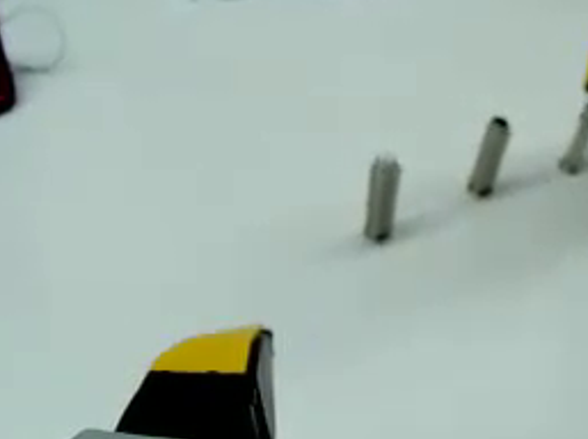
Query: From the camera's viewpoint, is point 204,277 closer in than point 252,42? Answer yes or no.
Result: Yes.
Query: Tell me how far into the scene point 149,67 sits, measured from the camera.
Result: 40.1 centimeters.
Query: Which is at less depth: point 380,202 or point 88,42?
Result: Point 380,202.
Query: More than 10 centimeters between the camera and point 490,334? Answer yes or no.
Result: Yes.
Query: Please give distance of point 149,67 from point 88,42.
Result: 9.5 centimeters.
